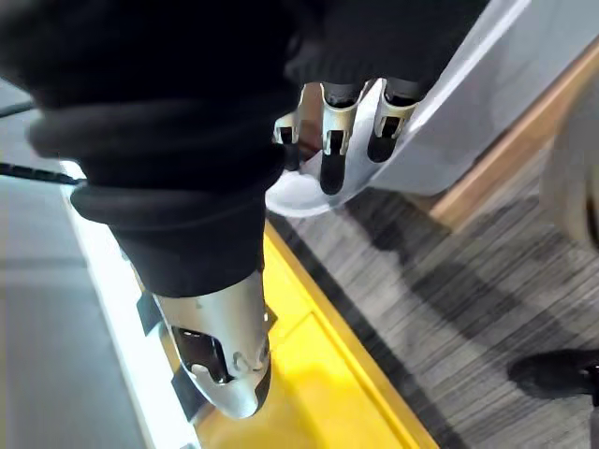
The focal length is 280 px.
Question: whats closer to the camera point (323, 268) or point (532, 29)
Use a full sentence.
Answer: Of point (323, 268) and point (532, 29), the shallower in depth is point (532, 29).

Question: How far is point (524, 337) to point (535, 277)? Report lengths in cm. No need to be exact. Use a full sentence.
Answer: Point (524, 337) and point (535, 277) are 11 centimetres apart.

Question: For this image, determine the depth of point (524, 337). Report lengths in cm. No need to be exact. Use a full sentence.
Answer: Point (524, 337) sits 49 centimetres from the camera.

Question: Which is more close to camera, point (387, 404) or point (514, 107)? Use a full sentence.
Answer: Between point (514, 107) and point (387, 404), the nearer to the camera turns out to be point (514, 107).

